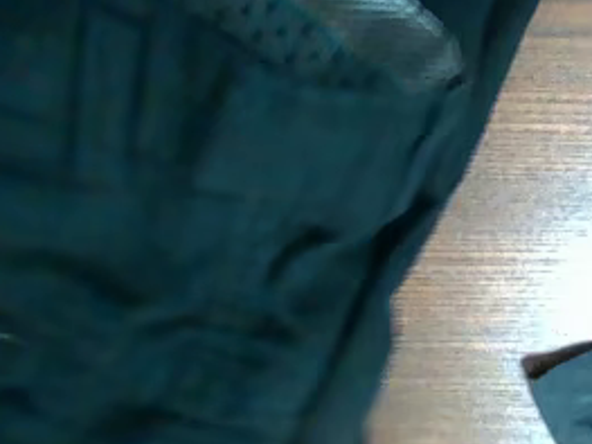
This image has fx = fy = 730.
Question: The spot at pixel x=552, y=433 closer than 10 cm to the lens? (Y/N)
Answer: N

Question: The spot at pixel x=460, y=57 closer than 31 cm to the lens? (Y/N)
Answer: Y

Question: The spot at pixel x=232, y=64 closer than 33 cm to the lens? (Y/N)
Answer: Y

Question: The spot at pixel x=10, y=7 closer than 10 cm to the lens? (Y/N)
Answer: N

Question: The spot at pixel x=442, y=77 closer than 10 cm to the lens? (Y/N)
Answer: N

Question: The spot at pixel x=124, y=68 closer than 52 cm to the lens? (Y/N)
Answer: Y

